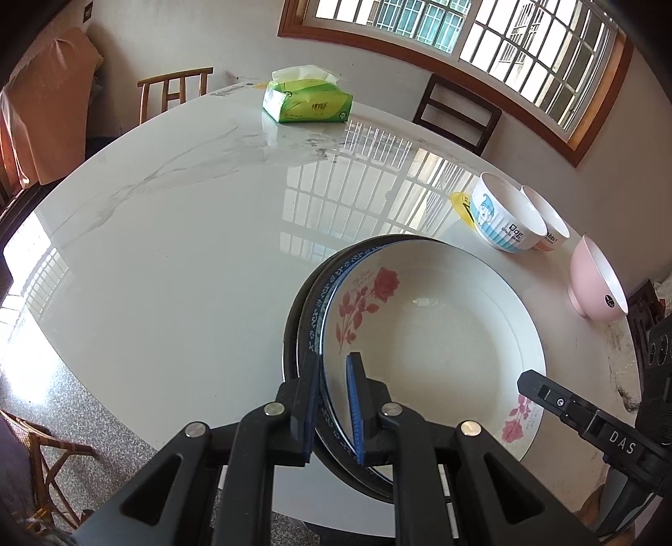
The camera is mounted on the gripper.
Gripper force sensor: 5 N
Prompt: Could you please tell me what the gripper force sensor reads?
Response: The gripper force sensor reads 5 N.

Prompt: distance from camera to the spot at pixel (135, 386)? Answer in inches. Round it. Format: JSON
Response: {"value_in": 5}

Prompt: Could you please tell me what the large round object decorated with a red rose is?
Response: A plate or shallow dish

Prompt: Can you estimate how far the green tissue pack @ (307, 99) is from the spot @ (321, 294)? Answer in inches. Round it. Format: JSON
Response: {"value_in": 14}

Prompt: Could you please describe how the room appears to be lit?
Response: Bright daylight, with reflections on the tabletop

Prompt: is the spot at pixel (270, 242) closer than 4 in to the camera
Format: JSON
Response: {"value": false}

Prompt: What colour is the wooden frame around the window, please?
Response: The window frame is brown.

